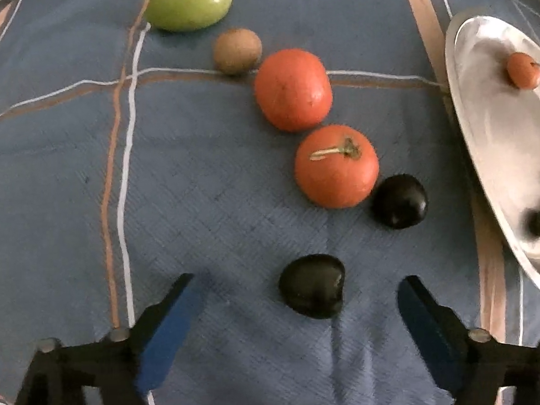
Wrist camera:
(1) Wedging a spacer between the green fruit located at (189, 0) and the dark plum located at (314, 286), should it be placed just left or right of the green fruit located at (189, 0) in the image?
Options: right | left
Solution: right
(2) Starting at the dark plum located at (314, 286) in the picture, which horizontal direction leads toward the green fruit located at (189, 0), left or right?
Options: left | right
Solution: left
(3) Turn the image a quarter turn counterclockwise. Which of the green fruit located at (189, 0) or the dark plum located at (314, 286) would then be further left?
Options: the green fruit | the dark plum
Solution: the green fruit
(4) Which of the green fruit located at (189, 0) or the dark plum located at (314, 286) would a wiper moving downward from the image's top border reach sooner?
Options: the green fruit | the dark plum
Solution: the green fruit
